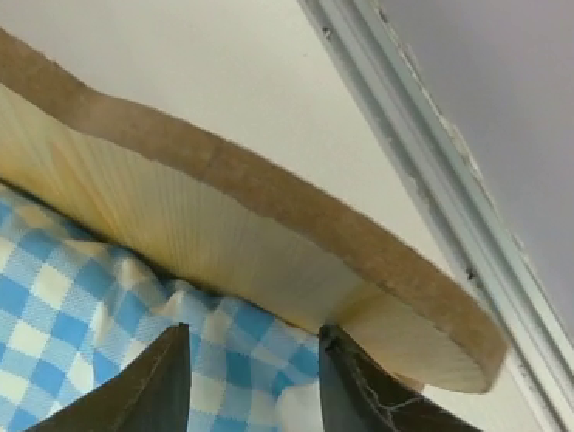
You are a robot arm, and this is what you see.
**How much distance separates the camera from the surface at (568, 110)? Use a full sentence.**
The camera depth at the surface at (568, 110) is 333 mm.

**the depth at the surface at (355, 168)? Use a full sentence.**
Looking through the camera, the surface at (355, 168) is about 395 mm away.

**How far away does the surface at (508, 75) sit from the point where this was shot? Use a full sentence.**
From the lens, the surface at (508, 75) is about 363 mm away.

**closest to cam between the surface at (313, 17) and the surface at (47, 99)? Use a full sentence.**
Comparing the surface at (313, 17) and the surface at (47, 99), the smaller distance from the camera belongs to the surface at (47, 99).

**Camera distance of the surface at (163, 274)? Use a full sentence.**
Relative to the camera, the surface at (163, 274) sits at a depth of 187 mm.

**Please tell me the depth of the surface at (515, 369) as seen from the camera. Use a full sentence.**
The z-distance from the camera to the surface at (515, 369) is 376 mm.

**So how far is the surface at (508, 75) from the surface at (163, 274)? Use a full sentence.**
The real-world distance between the surface at (508, 75) and the surface at (163, 274) is approximately 262 mm.

